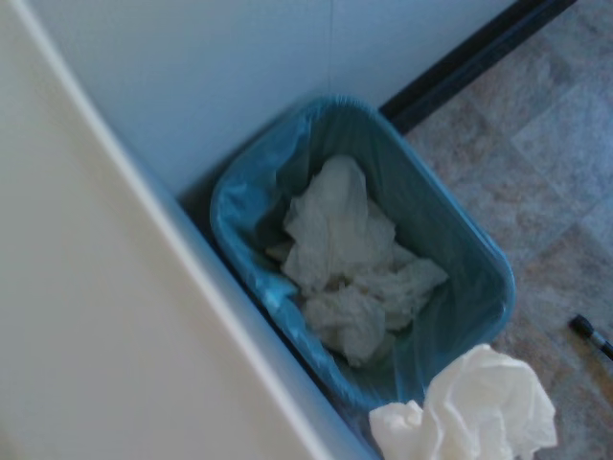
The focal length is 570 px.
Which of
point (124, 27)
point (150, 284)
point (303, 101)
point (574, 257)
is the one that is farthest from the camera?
point (574, 257)

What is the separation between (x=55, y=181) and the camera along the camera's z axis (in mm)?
291

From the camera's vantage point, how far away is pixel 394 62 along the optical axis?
90.5 centimetres

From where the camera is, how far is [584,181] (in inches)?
43.19

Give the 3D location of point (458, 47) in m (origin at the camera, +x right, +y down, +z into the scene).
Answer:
(0.266, -0.344, 1.069)

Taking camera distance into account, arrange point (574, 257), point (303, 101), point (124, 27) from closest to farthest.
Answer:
point (124, 27) < point (303, 101) < point (574, 257)

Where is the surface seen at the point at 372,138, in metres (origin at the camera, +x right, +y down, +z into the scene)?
(0.079, -0.130, 0.783)

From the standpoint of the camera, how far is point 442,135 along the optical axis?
1116 mm

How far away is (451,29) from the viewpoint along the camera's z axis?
37.87 inches

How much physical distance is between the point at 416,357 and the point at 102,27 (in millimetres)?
602

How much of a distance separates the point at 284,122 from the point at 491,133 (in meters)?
0.541

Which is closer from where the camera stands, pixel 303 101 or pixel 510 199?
pixel 303 101

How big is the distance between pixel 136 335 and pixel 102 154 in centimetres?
9.3

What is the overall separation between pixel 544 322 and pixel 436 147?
1.244 ft

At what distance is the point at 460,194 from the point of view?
1.093 metres

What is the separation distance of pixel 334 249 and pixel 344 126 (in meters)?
0.203

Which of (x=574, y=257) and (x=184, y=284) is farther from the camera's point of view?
(x=574, y=257)

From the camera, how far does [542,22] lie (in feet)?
3.803

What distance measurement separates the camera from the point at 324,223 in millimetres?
889

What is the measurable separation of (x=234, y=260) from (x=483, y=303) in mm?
320

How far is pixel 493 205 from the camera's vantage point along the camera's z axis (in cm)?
108.8

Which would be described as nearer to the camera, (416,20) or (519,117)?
(416,20)

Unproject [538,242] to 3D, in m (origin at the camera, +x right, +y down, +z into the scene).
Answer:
(0.416, 0.018, 1.072)
